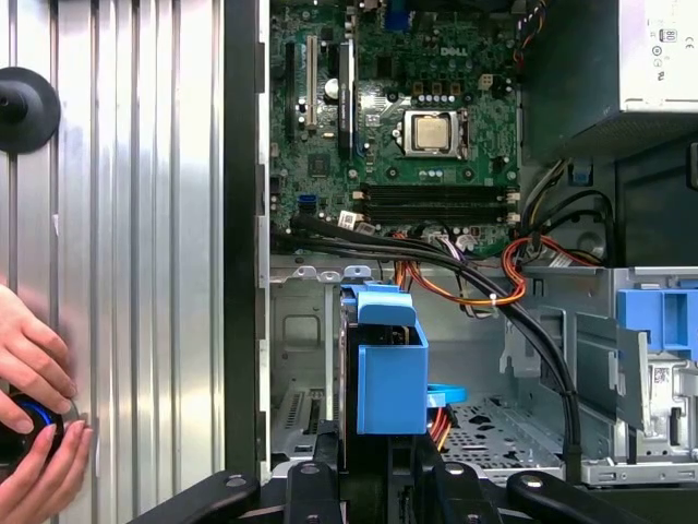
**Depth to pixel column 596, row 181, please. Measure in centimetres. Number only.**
43.9

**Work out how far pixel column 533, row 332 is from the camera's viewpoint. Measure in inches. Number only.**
13.0

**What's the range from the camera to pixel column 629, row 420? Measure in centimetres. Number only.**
26.5

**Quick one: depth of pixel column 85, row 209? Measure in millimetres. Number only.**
425

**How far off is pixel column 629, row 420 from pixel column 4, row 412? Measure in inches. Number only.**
18.4

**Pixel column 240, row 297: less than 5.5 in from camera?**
No

